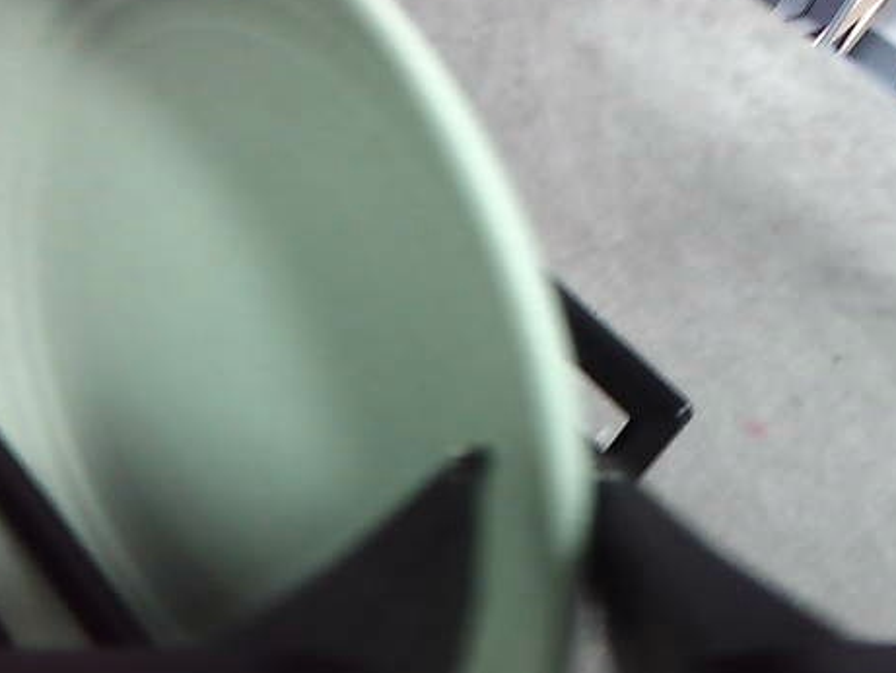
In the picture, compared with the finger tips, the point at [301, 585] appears lower.
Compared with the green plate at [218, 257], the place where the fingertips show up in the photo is lower.
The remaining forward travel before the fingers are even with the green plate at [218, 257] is 2 inches.
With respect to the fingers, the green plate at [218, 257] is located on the left.
